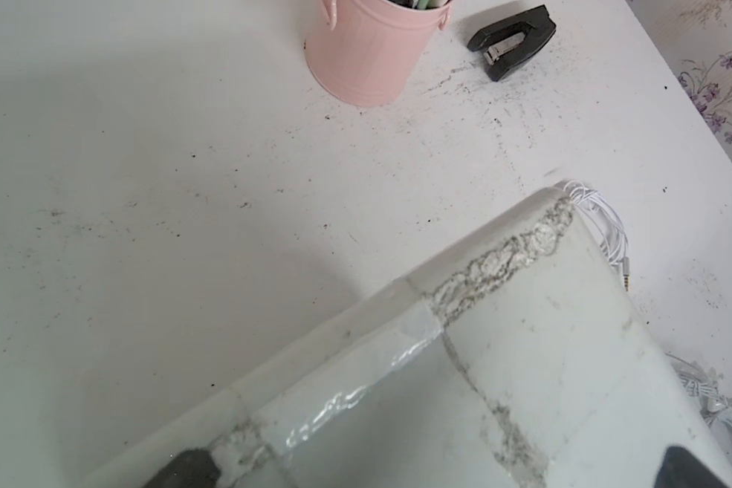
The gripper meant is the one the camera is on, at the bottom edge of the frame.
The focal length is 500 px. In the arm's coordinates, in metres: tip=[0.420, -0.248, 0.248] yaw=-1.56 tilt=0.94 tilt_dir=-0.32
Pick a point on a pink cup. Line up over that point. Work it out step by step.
Pink cup: at (366, 42)
Where the gripper would land: (393, 464)
Offset right in the image ≈ 0.033 m (measured in the arm's xy plane; from this camera angle, the point appears left of the landing spot)
Offset up in the image ≈ 0.243 m
Image right, in the arm's axes = (cos(yaw), sin(yaw)) = (cos(-1.56), sin(-1.56)) = (0.011, -1.000)
Image up, in the arm's axes = (-sin(yaw), cos(yaw)) = (1.000, 0.011)
Move = offset right × image right + offset up × image up = 0.033 × (0.011, -1.000) + 0.243 × (1.000, 0.011) = (0.243, -0.030) m
New position = tip + move = (0.420, -0.248) + (0.243, -0.030) = (0.663, -0.278) m
Length of the move = √(0.243² + (-0.030)²) = 0.245 m
Lined up already (within 0.02 m)? 0.245 ≥ 0.02, so no
